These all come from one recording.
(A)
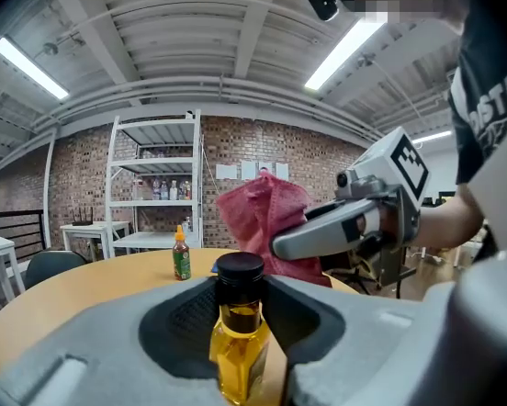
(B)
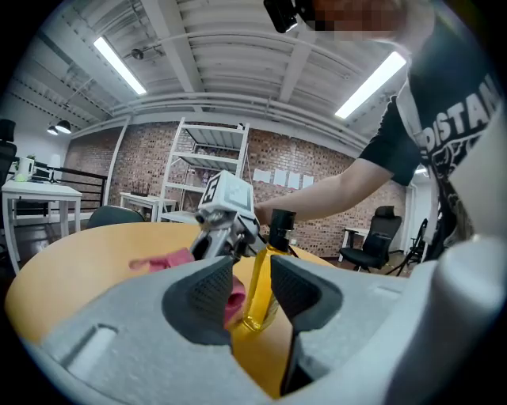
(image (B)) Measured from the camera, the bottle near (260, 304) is 14 centimetres away.
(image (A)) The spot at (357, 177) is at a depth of 15 centimetres.
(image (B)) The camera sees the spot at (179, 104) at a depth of 175 centimetres.
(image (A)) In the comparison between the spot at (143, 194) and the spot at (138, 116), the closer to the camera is the spot at (143, 194).
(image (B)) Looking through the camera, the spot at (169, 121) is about 202 centimetres away.
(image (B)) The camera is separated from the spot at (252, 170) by 210 centimetres.
